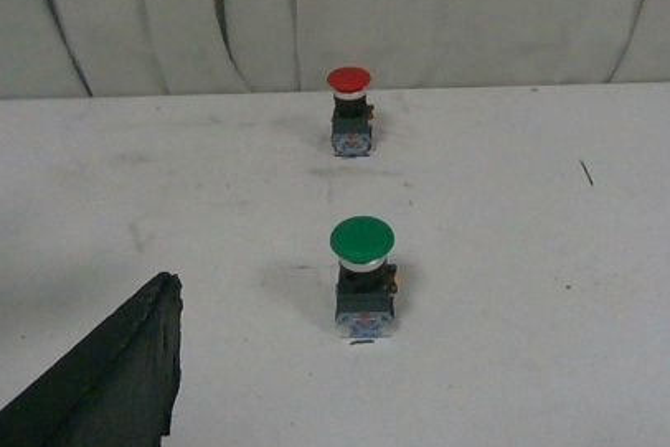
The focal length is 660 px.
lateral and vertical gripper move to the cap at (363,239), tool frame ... 1.3 cm to the left, then 18.1 cm down
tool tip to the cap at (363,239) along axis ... 22.7 cm
